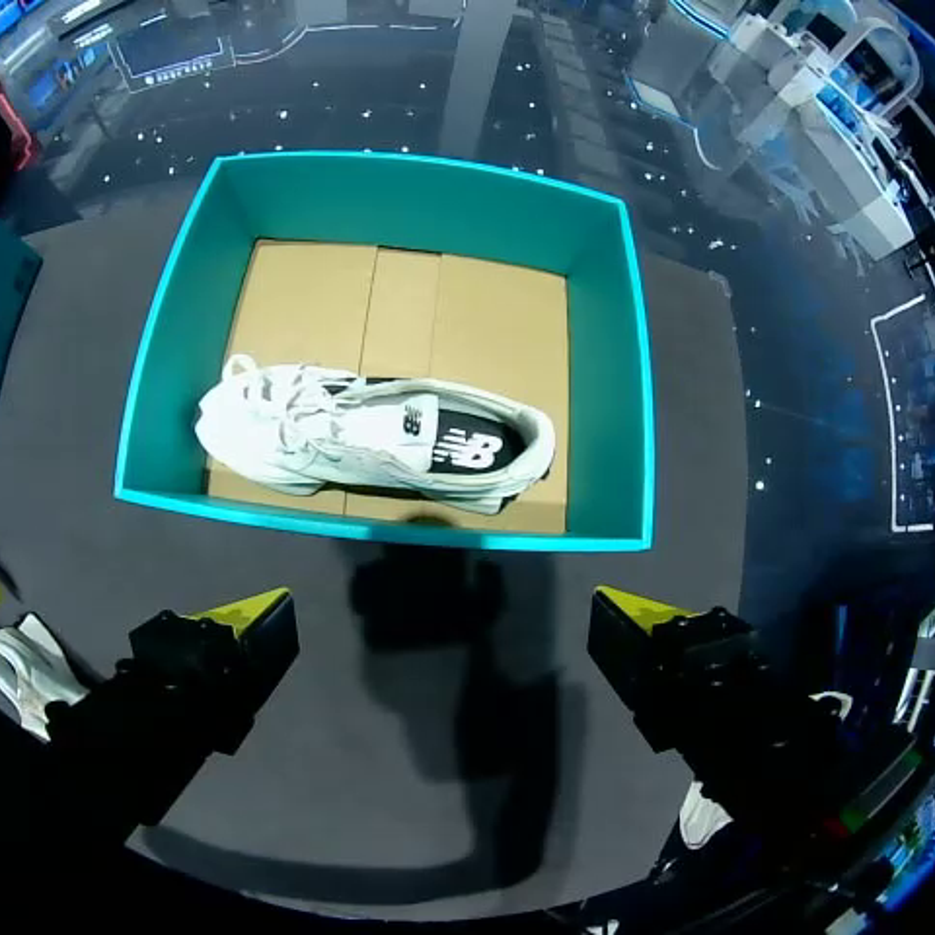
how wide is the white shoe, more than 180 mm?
no
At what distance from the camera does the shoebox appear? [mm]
I'd say 288 mm.
